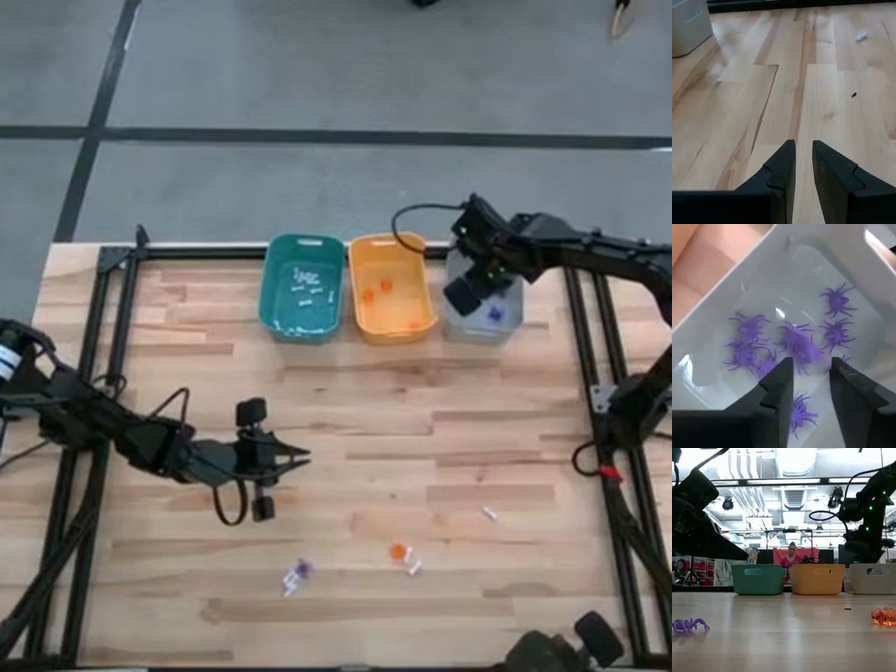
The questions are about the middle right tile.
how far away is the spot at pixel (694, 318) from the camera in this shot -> Somewhere near 11.5 centimeters.
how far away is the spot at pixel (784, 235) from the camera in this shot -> Somewhere near 13.0 centimeters.
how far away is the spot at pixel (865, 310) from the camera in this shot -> Somewhere near 17.5 centimeters.
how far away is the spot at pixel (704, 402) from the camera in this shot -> Somewhere near 16.2 centimeters.
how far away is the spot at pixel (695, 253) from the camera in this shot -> Somewhere near 16.1 centimeters.
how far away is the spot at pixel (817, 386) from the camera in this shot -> Somewhere near 17.3 centimeters.
